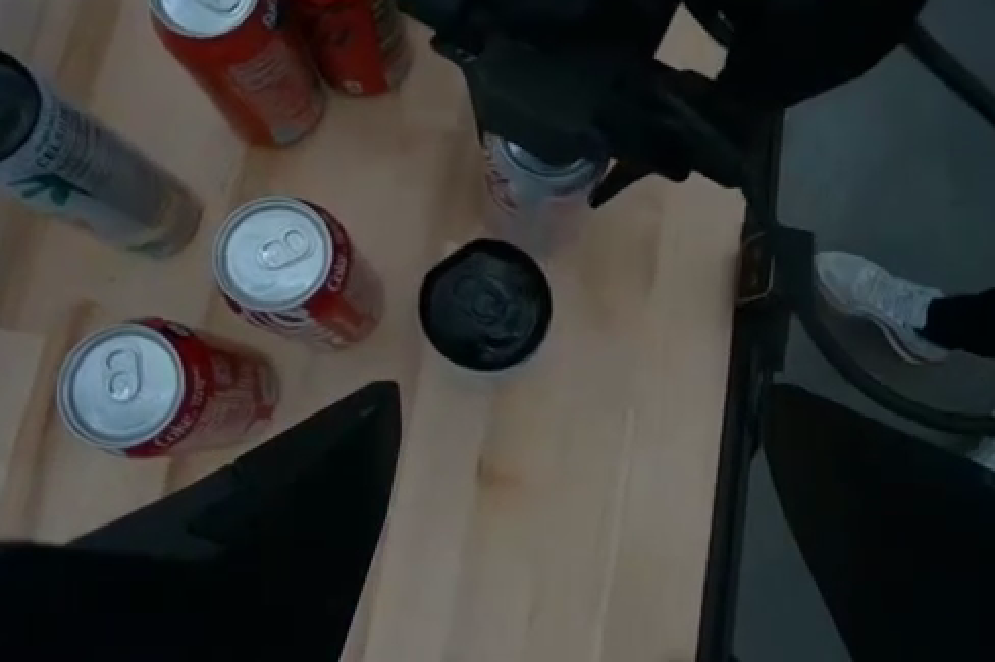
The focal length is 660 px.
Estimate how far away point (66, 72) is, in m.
0.437
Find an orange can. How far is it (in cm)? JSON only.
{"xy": [217, 9], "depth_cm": 32.2}
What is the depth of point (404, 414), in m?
0.411
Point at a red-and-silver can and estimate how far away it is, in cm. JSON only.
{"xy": [166, 390], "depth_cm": 28.7}
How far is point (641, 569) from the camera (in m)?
0.404
